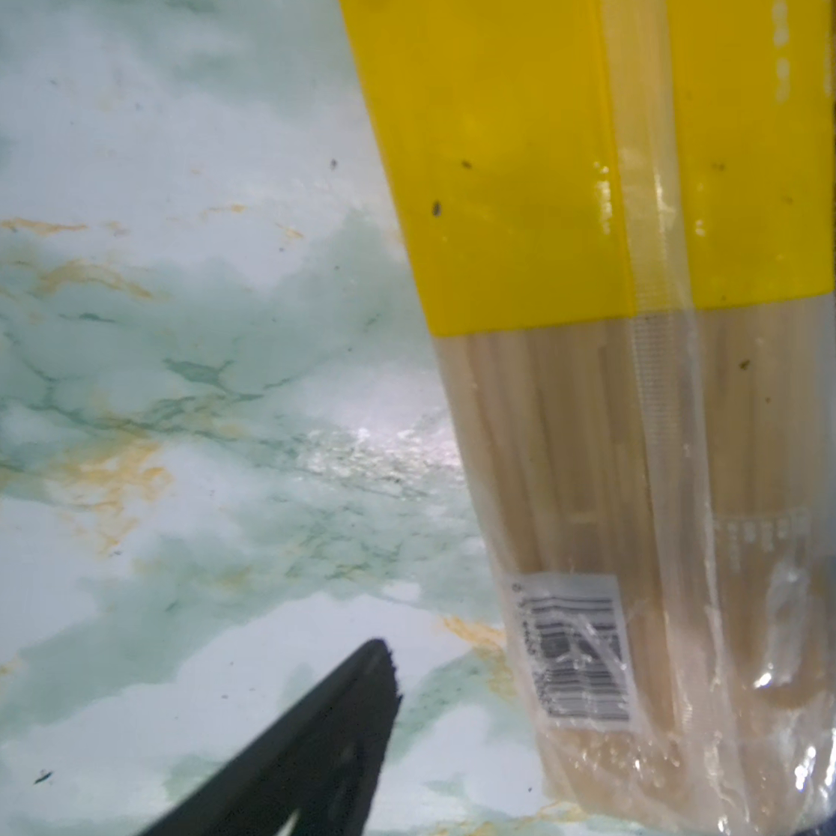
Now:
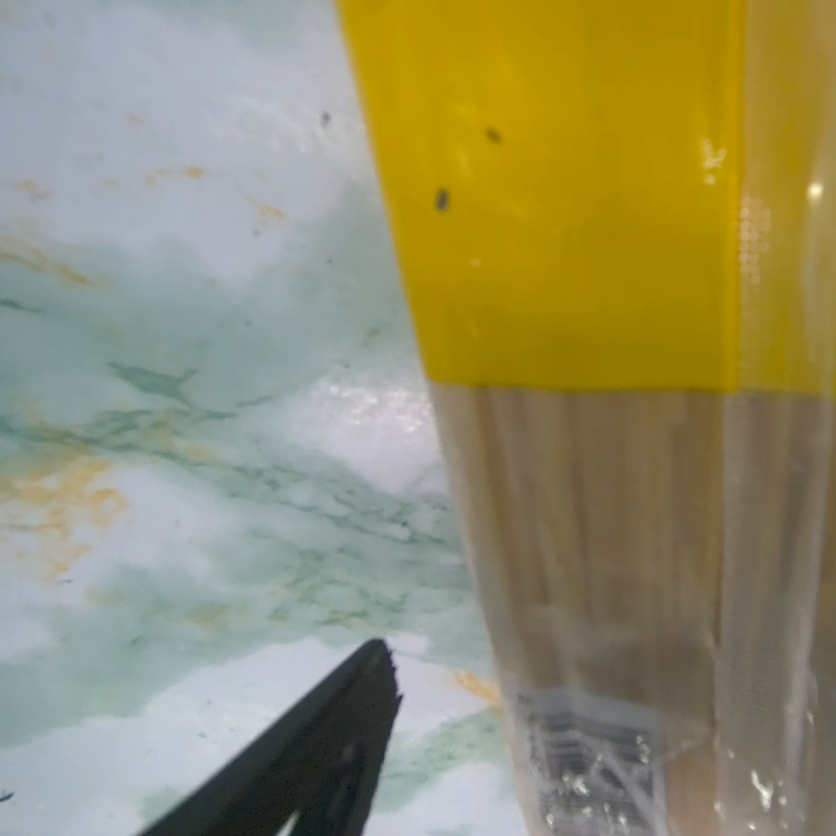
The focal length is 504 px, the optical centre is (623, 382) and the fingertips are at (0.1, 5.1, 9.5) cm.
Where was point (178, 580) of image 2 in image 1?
[210, 545]
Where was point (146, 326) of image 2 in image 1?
[195, 328]
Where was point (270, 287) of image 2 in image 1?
[291, 291]
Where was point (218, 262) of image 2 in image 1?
[252, 274]
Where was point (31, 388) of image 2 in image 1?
[102, 384]
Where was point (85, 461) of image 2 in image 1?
[140, 443]
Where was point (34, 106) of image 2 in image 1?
[121, 167]
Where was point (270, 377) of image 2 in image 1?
[290, 363]
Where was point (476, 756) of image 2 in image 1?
[465, 699]
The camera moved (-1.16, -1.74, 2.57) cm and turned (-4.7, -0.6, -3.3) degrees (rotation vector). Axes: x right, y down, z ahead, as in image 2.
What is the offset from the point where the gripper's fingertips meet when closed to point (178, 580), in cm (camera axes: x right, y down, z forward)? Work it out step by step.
Same point in image 1: (210, 545)
Lens distortion: small
Without the rotation = (210, 545) rotated by (4.7, 0.6, 3.3) degrees = (220, 476)
Parallax in y = 476 − 580 = -104 px
Pixels from centre = 476 − 382 = 94 px
Depth = (focal length × move down − pixels from centre × move ahead) / parallax = (504 × (-1.74) − 94 × 2.57) / (-104) = (-876.96 − 241.58) / (-104) = -1118.54 / (-104) = 10.8 cm
Right of the camera ≈ -9.6 cm
Down from the camera ≈ 4.0 cm
Offset = (right, down, depth) − fingertips = (-9.6, 4.0, 10.8) − (0.1, 5.1, 9.5) = (-9.7, -1.1, 1.3) cm
Between the fingers? no
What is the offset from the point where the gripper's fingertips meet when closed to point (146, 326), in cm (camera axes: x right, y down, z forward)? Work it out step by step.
Same point in image 1: (195, 328)
Lens distortion: small
Without the rotation = (195, 328) rotated by (4.7, 0.6, 3.3) degrees = (203, 262)
Parallax in y = 262 − 326 = -64 px
Pixels from centre = 262 − 382 = -120 px
Depth = (focal length × move down − pixels from centre × move ahead) / parallax = (504 × (-1.74) − (-120) × 2.57) / (-64) = (-876.96 − (-308.4)) / (-64) = -568.56 / (-64) = 8.9 cm
Right of the camera = (x − centre x) × depth / focal length = (146 − 623) × 8.9 / 504 = -8.4 cm
Down from the camera = (y − centre y) × depth / focal length = (326 − 382) × 8.9 / 504 = -1.0 cm
Offset = (right, down, depth) − fingertips = (-8.4, -1.0, 8.9) − (0.1, 5.1, 9.5) = (-8.5, -6.1, -0.6) cm
Between the fingers? no
